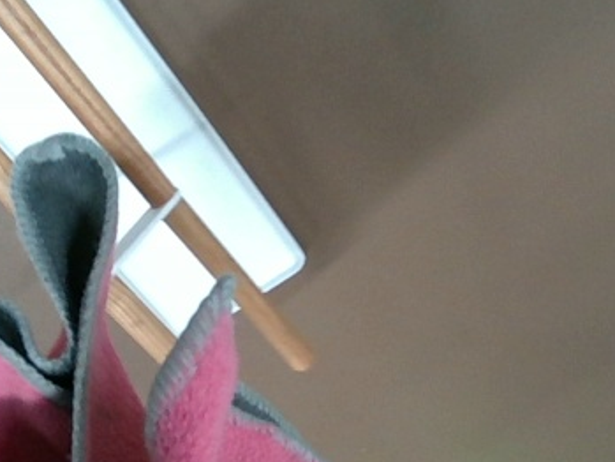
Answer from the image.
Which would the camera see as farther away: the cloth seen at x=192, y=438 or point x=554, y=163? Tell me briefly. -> Farther: point x=554, y=163
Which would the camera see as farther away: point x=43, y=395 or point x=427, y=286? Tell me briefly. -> Farther: point x=427, y=286
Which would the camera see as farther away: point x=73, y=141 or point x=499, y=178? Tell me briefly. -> Farther: point x=499, y=178
